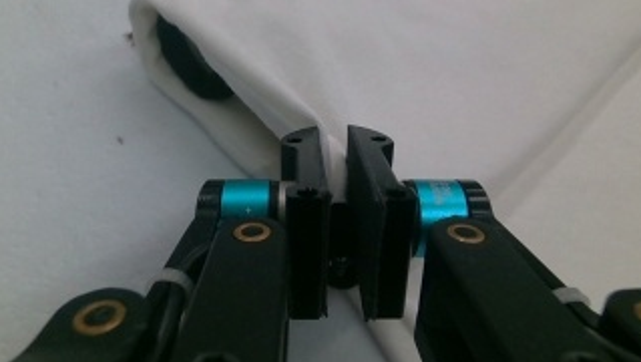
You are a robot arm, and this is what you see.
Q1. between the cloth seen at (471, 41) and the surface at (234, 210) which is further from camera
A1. The cloth seen at (471, 41)

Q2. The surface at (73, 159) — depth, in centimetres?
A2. 12cm

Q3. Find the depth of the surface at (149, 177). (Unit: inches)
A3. 5in

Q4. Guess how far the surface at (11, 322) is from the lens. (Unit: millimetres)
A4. 93mm

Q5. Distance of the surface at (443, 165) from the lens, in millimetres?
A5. 147mm

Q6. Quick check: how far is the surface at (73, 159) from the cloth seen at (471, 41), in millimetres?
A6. 163mm

